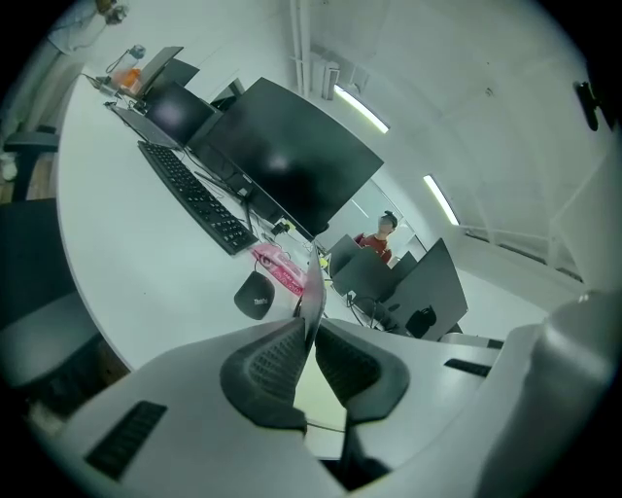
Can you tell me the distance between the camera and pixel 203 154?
52.2cm

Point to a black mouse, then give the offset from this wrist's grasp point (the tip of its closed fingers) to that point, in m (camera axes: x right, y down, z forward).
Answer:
(256,295), offset (-0.088, 0.019, 0.093)

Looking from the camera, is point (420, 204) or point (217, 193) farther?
point (420, 204)

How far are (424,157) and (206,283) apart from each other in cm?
443.6

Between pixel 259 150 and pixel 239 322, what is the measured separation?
1.774ft

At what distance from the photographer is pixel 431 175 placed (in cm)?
230.1

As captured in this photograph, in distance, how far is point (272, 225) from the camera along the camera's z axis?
706 mm

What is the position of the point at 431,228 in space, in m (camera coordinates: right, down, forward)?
(3.370, -0.490, 3.423)

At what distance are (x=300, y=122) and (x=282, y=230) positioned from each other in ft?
1.439

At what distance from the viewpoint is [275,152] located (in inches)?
18.10

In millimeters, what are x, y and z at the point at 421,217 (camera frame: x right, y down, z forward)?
(2940, -755, 3366)

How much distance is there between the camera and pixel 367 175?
448 millimetres

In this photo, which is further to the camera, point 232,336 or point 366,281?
point 366,281

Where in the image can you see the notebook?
[314,292]

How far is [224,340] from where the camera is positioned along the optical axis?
6.3 centimetres

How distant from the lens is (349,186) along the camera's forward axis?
18.07 inches

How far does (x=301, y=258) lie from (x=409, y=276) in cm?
43.1

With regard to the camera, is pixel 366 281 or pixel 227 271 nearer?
pixel 227 271

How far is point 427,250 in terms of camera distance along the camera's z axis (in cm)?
354.8
